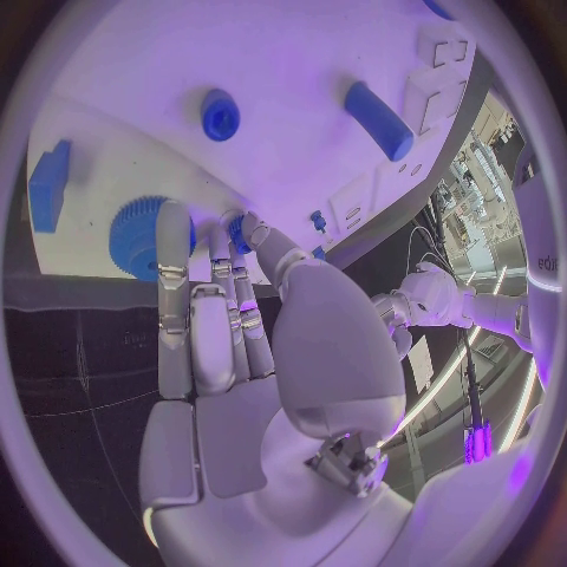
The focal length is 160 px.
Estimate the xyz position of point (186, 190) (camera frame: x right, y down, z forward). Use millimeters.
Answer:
(-58, -47, 84)

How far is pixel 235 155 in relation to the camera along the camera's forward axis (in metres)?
0.081

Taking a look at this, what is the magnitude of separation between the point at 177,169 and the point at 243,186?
0.153ft

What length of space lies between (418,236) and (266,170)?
875 mm

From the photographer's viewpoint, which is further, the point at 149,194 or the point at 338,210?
the point at 338,210

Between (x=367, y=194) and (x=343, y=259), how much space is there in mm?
338

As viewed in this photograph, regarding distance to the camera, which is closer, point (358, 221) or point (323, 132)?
point (323, 132)

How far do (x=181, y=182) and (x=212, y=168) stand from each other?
0.020m

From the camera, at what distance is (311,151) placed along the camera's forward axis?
0.323ft

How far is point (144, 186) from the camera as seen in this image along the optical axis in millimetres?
65

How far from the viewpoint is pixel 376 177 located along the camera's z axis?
157mm

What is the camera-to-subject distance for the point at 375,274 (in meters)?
0.721

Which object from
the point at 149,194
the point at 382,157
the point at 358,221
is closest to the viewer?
the point at 149,194

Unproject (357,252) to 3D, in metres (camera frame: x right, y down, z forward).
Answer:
(0.284, -0.089, 0.528)

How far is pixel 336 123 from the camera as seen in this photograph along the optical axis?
0.265ft

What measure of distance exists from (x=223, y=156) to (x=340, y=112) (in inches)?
3.00

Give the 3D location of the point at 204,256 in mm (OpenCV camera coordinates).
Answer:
(-74, -21, 151)

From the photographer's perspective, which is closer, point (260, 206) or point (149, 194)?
point (149, 194)

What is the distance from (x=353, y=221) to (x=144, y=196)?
0.928 ft

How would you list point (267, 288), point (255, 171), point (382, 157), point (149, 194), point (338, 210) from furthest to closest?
point (267, 288) > point (338, 210) > point (382, 157) > point (255, 171) > point (149, 194)

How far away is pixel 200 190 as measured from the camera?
90mm

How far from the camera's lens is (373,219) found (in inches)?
11.95

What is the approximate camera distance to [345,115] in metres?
0.076
